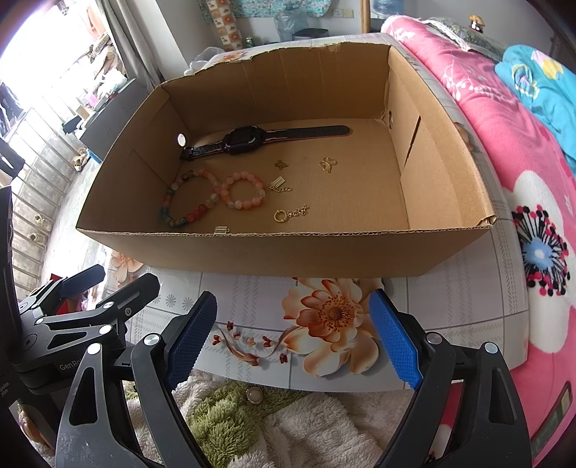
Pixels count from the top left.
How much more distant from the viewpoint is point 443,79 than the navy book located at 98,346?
no navy book in view
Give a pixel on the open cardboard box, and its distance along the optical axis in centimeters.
273,252, 12.1 centimeters
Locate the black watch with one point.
248,138
